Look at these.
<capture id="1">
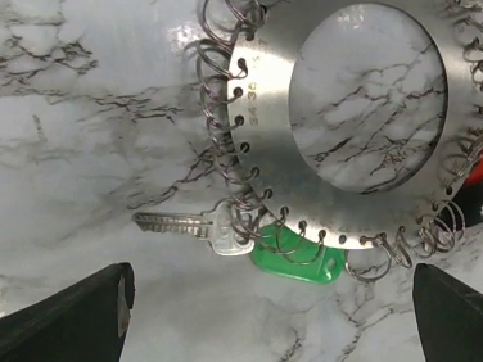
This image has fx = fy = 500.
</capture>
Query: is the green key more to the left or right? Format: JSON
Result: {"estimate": "right"}
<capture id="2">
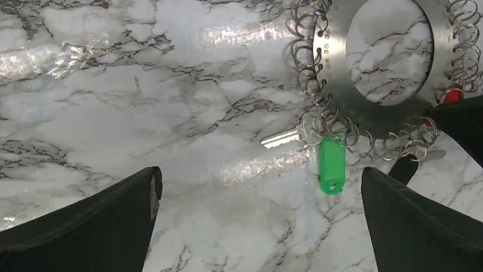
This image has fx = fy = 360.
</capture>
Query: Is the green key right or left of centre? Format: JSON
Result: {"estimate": "right"}
